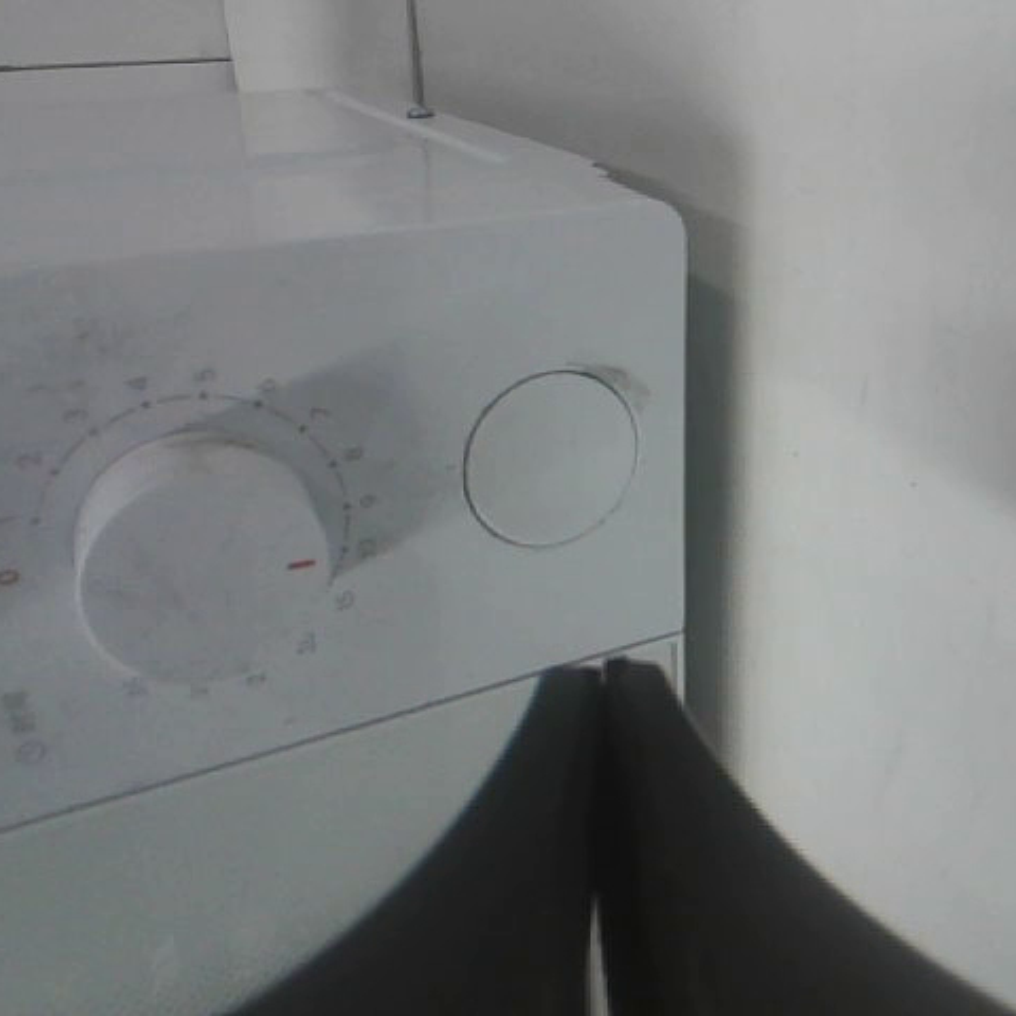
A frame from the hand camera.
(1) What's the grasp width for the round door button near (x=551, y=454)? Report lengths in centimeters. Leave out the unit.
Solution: 3.5
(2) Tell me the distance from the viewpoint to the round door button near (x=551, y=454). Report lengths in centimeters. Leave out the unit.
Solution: 20.0
